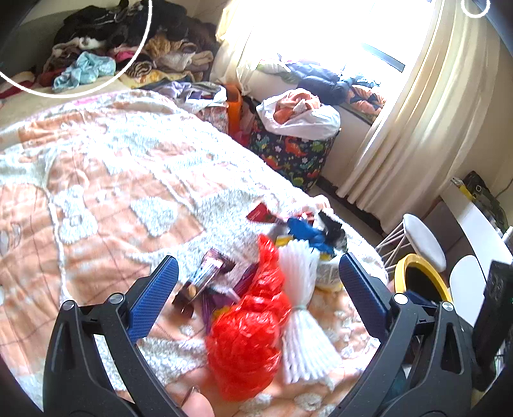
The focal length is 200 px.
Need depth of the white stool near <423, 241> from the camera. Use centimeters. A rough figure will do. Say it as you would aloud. Sixty-two centimetres
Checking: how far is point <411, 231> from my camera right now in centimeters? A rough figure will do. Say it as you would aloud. Sixty-five centimetres
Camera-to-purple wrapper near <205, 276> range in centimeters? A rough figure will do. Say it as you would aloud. Sixteen centimetres
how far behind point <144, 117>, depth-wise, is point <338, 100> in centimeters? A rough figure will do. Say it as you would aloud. Seventy-seven centimetres
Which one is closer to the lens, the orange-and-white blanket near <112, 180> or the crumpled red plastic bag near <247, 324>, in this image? The crumpled red plastic bag
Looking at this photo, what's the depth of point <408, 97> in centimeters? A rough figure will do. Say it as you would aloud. Seventy-eight centimetres
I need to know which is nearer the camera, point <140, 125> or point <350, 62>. Point <140, 125>
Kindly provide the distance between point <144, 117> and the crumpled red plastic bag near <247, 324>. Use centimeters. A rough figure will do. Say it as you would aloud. Forty-six centimetres
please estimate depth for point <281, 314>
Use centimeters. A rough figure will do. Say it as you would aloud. Thirteen centimetres
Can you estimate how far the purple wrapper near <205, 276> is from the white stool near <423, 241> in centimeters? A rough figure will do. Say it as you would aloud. Ninety-one centimetres
